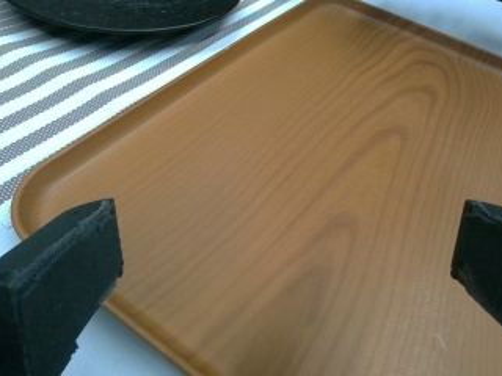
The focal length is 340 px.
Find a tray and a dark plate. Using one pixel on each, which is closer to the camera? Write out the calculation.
Tray: at (291, 169), depth ≈ 20.8 cm
Dark plate: at (104, 16), depth ≈ 27.8 cm
Compare the depths: 20.8 < 27.8
Closer to the camera: tray
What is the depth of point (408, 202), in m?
0.204
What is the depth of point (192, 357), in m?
0.136
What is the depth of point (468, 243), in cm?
8.2
